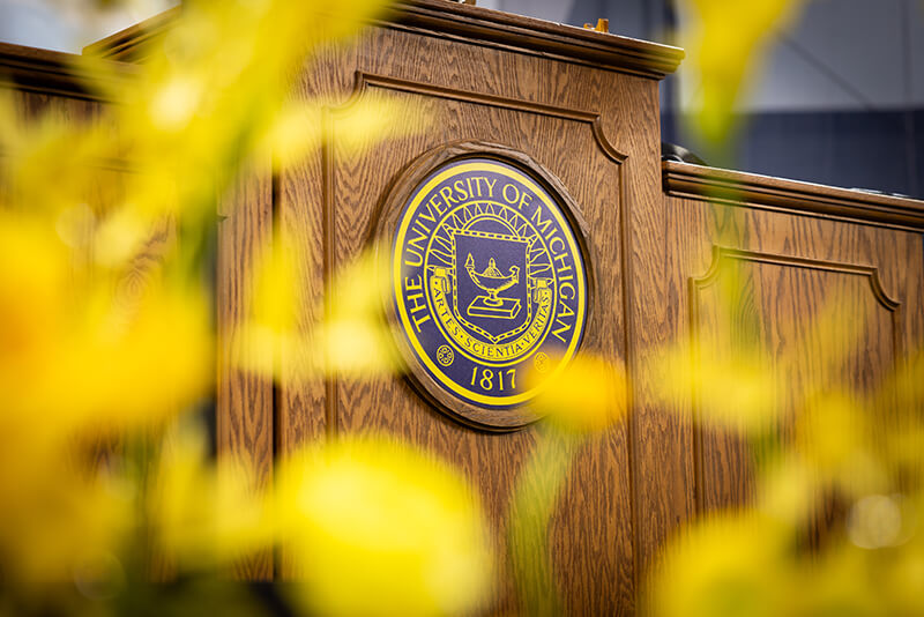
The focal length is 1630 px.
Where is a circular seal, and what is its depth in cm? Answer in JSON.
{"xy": [487, 282], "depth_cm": 240.7}
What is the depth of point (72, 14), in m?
1.033
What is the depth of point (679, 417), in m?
2.618
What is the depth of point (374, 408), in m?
2.311
